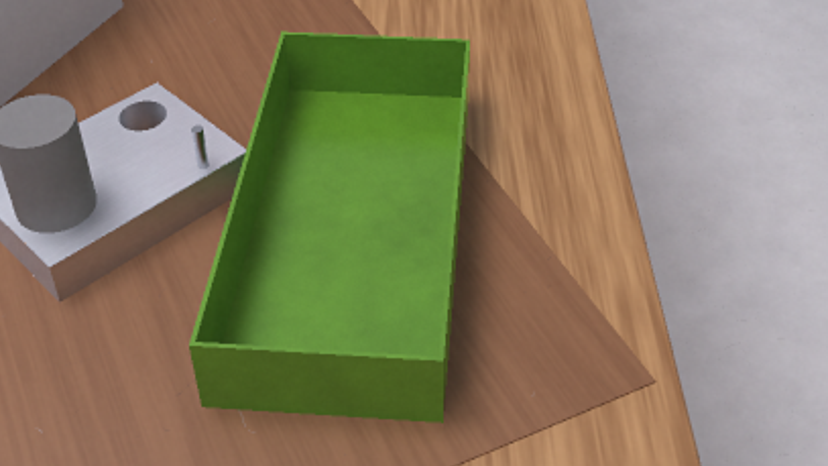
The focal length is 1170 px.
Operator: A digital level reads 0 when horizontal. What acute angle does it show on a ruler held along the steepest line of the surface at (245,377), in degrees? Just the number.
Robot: 90
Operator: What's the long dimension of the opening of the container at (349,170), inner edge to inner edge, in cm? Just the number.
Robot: 28.8
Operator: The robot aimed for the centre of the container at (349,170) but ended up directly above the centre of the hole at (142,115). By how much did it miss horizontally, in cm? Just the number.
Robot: 17.0
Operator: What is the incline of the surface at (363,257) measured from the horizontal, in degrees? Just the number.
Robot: 0
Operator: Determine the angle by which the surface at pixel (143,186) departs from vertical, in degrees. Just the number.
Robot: 90
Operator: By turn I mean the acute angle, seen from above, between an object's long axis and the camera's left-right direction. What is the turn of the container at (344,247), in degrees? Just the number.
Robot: 85
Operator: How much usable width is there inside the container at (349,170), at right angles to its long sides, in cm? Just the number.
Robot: 13.2
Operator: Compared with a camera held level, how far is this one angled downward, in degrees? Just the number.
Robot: 45
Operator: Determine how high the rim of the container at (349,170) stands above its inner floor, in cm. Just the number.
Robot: 5.1
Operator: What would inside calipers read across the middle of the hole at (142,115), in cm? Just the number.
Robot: 3.3
